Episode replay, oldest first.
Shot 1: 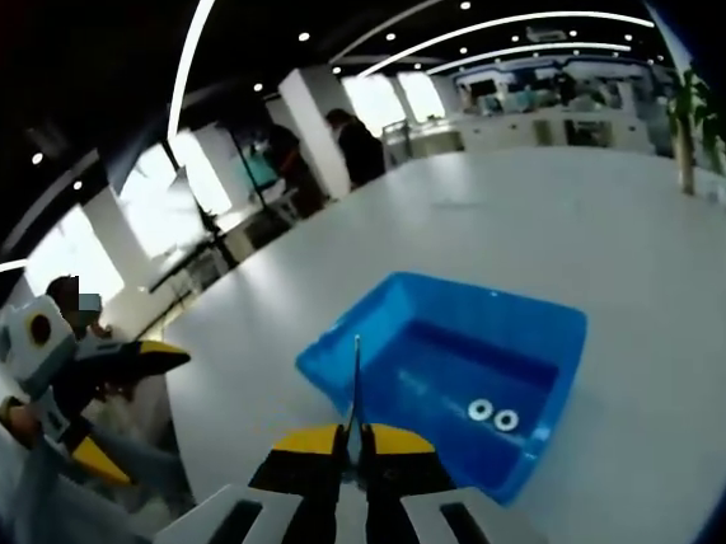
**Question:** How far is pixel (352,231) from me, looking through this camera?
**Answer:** 57.1 cm

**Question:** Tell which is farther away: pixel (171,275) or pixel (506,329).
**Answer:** pixel (171,275)

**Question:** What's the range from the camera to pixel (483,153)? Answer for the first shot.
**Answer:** 85.3 cm

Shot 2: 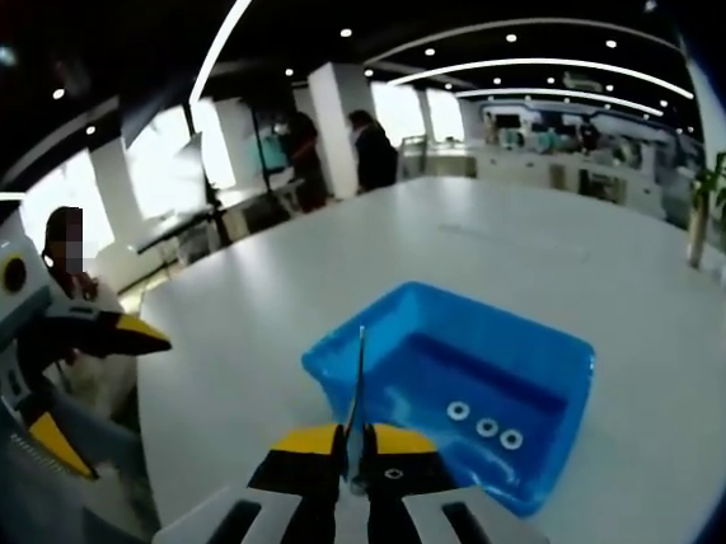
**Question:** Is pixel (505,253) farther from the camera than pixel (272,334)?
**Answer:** yes

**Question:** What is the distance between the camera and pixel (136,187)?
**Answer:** 266.1 cm

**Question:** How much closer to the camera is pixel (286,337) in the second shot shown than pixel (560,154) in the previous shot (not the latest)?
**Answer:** 29.8 cm

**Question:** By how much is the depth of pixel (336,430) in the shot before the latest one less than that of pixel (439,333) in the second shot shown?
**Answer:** 13.8 cm

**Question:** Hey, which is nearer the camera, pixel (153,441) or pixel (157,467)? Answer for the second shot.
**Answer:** pixel (157,467)

